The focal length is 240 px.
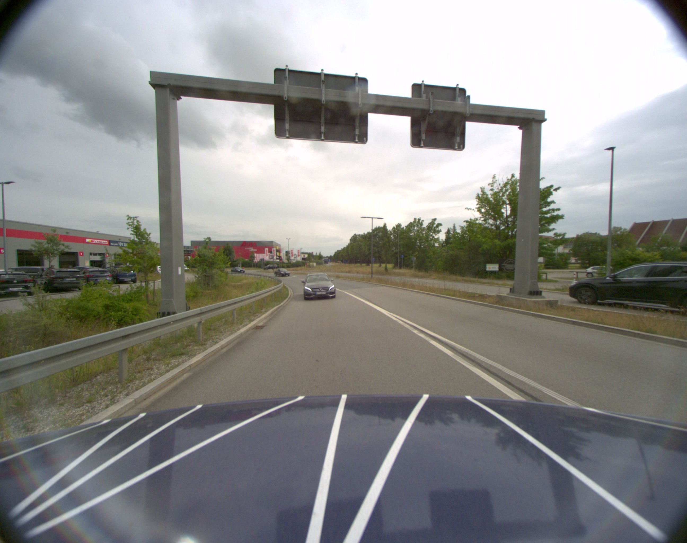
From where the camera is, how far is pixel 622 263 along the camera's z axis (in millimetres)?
25041

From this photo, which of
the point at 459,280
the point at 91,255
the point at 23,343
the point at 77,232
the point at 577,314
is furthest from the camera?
the point at 91,255

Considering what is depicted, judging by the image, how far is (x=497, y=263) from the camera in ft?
76.0

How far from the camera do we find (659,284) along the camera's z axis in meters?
7.35

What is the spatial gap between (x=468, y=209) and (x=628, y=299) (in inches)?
689

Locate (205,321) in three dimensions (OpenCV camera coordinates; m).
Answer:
(-3.27, 1.10, 5.69)

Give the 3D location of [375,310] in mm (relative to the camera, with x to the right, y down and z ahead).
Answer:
(1256, 1487, 10038)

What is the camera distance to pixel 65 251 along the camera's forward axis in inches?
849

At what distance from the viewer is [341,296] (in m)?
15.2

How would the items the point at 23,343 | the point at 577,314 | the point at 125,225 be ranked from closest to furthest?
the point at 577,314
the point at 23,343
the point at 125,225

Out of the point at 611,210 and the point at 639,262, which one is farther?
the point at 639,262

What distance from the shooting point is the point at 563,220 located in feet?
67.5

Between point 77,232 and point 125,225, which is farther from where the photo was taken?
point 77,232

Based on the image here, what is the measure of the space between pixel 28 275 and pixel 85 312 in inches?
340

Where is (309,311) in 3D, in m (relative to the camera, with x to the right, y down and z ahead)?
(-1.53, 1.60, 10.46)

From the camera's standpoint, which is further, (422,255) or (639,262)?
(422,255)

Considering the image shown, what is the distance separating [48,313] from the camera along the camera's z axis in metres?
10.4

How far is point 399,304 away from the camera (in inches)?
434

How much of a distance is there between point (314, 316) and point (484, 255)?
69.2ft

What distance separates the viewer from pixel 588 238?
6586 cm

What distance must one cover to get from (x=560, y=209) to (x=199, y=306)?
104 feet

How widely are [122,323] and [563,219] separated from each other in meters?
32.6

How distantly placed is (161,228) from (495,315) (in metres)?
10.3
